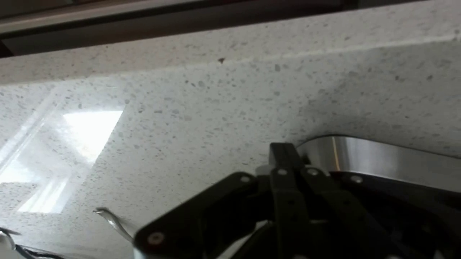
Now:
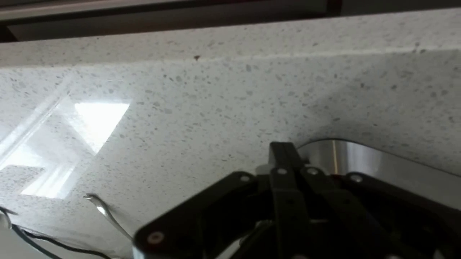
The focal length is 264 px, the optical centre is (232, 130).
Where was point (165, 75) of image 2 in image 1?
[186, 81]
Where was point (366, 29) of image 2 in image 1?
[398, 19]
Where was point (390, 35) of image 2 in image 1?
[425, 24]
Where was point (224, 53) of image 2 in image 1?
[250, 54]
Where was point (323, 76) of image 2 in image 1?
[356, 70]
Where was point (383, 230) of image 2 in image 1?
on the gripper
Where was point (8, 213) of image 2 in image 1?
[11, 234]
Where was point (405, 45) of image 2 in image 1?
[444, 33]
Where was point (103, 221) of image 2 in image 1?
[113, 233]
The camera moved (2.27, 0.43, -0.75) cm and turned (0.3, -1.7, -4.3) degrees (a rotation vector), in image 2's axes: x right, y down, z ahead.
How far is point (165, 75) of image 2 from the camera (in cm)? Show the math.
In image 1: (186, 81)
Lens distortion: small
Corrected for the turn = (186, 81) rotated by (-0.3, 1.7, 4.3) degrees = (198, 80)
Parallax in x = 198 - 165 = 33 px
Pixels from centre = 198 - 232 = -34 px
Depth = (focal length · move right - pixels from centre · move ahead) / parallax = (264 · 2.27 - (-34) · (-0.75)) / 33 = (599.28 - 25.5) / 33 = 573.78 / 33 = 17.4 cm
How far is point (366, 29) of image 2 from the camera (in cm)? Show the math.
In image 1: (398, 19)
Lens distortion: small
Corrected for the turn = (398, 19) rotated by (-0.3, 1.7, 4.3) degrees = (417, 32)
Parallax in x = 417 - 366 = 51 px
Pixels from centre = 417 - 232 = 185 px
Depth = (focal length · move right - pixels from centre · move ahead) / parallax = (264 · 2.27 - 185 · (-0.75)) / 51 = (599.28 - (-138.75)) / 51 = 738.03 / 51 = 14.5 cm
